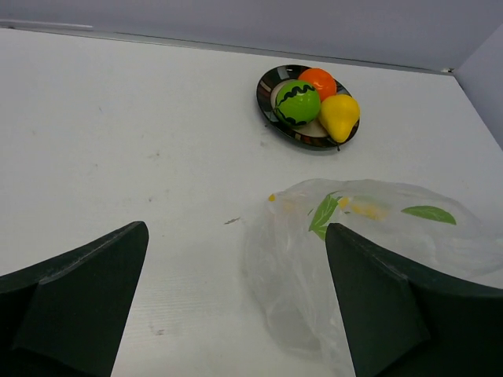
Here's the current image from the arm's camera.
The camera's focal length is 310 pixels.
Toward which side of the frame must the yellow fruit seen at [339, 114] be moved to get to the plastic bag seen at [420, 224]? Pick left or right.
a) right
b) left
a
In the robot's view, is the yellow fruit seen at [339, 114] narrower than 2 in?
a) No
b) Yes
a
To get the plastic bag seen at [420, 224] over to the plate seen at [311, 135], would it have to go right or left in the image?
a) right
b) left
b
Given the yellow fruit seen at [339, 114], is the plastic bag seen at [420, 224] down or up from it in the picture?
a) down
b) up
a
